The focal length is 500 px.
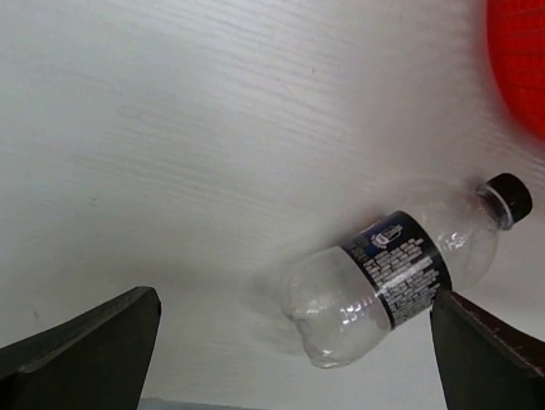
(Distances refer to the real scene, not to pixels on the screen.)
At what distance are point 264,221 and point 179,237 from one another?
48 millimetres

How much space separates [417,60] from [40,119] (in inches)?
7.81

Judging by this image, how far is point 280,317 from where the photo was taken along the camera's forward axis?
12.04 inches

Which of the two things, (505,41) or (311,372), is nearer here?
(505,41)

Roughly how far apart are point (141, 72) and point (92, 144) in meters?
0.043

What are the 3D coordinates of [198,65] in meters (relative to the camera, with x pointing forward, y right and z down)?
(0.260, -0.036, -0.069)

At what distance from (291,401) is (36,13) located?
0.847ft

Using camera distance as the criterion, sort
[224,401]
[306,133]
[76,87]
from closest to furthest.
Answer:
1. [76,87]
2. [306,133]
3. [224,401]

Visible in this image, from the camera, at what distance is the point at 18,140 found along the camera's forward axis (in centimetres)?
25.3

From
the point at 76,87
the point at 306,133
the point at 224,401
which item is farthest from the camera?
the point at 224,401

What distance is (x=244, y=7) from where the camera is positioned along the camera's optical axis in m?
0.258

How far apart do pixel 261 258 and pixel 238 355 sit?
6.4cm

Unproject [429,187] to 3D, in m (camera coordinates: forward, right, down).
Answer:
(0.302, 0.096, -0.010)

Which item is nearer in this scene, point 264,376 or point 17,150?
point 17,150

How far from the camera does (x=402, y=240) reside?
260mm

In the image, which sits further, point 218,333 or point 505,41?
point 218,333

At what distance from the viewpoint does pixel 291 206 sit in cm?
28.8

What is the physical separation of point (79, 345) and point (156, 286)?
185mm

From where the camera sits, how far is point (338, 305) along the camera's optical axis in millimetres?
251

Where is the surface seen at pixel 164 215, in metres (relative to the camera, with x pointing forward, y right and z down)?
(0.276, -0.058, 0.006)

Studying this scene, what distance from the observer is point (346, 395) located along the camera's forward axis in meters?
0.328

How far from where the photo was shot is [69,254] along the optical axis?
0.889 feet

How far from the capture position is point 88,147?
0.260 m
